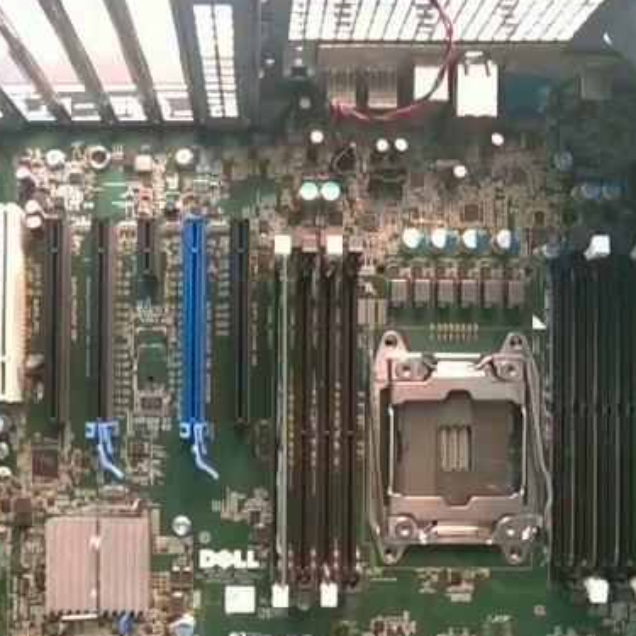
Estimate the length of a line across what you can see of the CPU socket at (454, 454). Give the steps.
Actual size ~ 8.5 cm
Endpoints: (454, 353), (454, 545)
Size in pixels = 545 - 353 = 192 px
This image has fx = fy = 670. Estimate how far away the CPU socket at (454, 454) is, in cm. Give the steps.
Distance = focal length * actual size / size in pixels = 670 * 8.5 / 192 = 29.7 cm
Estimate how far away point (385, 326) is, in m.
0.300
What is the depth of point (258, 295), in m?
0.301
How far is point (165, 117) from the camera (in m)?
0.292
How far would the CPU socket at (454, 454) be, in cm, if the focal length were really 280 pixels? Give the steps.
Distance = focal length * actual size / size in pixels = 280 * 8.5 / 192 = 12.4 cm
